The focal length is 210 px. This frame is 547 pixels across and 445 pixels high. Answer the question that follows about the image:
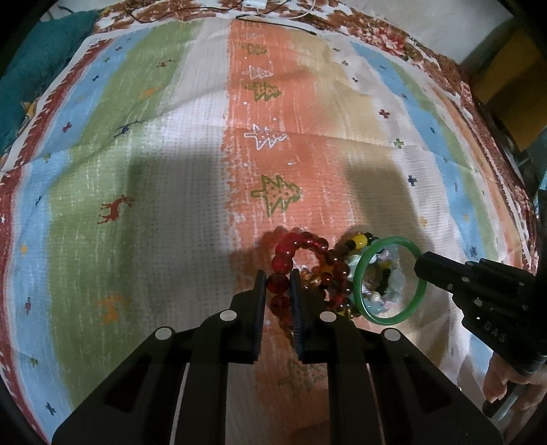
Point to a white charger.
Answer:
(254,4)

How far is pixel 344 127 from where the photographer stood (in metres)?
0.229

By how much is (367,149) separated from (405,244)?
13.3cm

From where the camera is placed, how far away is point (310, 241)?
0.147 m

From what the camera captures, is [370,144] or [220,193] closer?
[220,193]

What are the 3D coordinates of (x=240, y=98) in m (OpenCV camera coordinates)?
(-0.040, -0.137, 0.193)

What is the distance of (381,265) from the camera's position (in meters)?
0.178

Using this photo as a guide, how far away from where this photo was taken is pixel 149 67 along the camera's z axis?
0.649 feet

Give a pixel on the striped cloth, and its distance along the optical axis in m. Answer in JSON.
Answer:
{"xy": [170, 170], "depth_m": 0.160}

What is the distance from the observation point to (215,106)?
0.183 meters

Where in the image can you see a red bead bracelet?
(301, 244)

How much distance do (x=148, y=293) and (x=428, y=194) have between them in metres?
0.330

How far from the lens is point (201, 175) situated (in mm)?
166

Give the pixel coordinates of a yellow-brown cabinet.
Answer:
(505, 79)

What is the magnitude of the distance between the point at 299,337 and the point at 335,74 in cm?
38.1

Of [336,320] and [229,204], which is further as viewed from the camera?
[229,204]

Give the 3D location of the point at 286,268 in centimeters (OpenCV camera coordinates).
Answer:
(0.5, 2.5, 12.4)

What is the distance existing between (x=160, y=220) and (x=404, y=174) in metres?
0.279

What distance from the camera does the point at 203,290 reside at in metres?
0.137

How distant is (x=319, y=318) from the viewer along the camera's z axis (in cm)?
7.3

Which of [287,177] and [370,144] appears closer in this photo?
[287,177]
